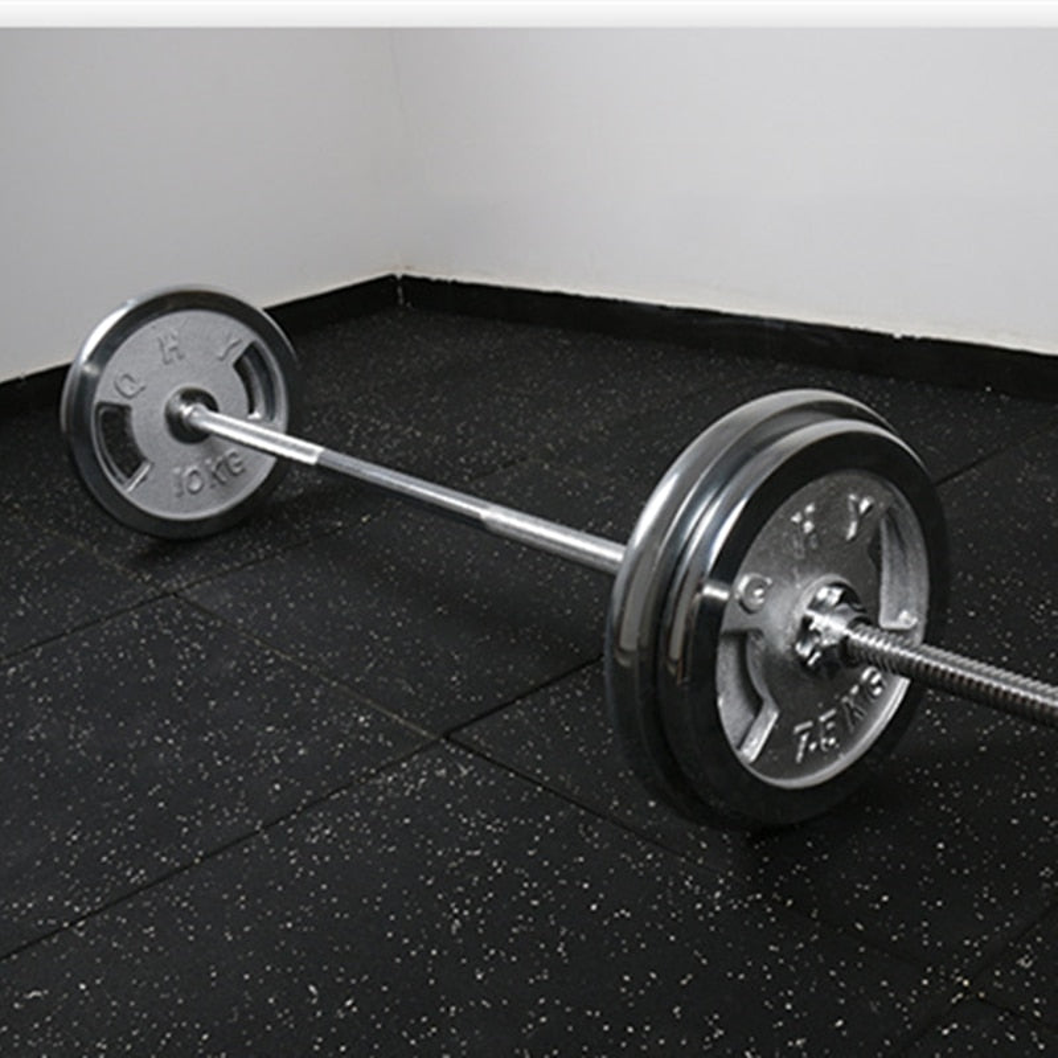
- The weight plate at (685, 605) width? Measure in feet. No need to be exact.
- 1 ft
- In the real world, how long is the 7.5 kg weight plate at (757, 605)? Measure in feet. No need to be exact.
- 1 ft
- Can the hand, opened 1 ft, get around the 10 kg weight plate at (151, 394)?
1: Yes 2: No
- 1
